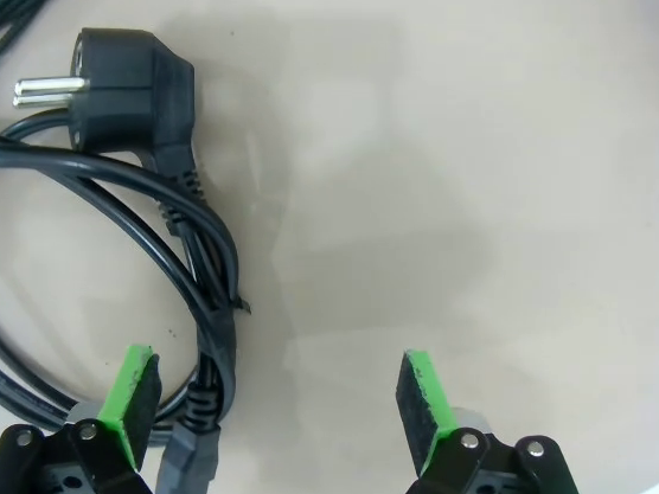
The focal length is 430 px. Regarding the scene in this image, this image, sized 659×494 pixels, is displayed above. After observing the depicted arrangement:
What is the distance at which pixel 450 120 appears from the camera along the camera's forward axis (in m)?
0.136

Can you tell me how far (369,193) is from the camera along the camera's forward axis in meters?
0.143

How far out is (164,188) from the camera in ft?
0.374

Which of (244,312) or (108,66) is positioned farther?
(244,312)

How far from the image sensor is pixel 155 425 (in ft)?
0.542

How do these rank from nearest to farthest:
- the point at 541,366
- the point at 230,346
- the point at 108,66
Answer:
1. the point at 108,66
2. the point at 230,346
3. the point at 541,366

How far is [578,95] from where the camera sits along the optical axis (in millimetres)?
133

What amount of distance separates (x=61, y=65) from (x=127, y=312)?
96 millimetres

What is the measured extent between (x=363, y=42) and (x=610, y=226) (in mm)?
121

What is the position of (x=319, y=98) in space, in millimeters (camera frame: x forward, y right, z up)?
(132, -3, 47)

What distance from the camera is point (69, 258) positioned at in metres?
0.146

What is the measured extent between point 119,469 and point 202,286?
0.072m

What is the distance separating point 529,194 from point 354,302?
0.075m

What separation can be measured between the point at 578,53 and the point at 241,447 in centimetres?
21.4

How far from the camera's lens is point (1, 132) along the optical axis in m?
0.123

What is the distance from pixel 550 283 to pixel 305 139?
110 millimetres

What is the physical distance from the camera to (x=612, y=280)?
6.23 inches

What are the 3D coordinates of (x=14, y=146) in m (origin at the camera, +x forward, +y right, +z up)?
(0.095, -0.087, 0.028)

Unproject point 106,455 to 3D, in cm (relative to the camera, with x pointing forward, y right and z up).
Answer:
(7.6, -4.8, -4.5)

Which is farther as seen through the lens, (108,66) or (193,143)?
(193,143)

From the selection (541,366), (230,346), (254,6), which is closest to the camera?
(254,6)

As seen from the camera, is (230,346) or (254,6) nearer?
(254,6)

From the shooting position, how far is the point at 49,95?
91 mm
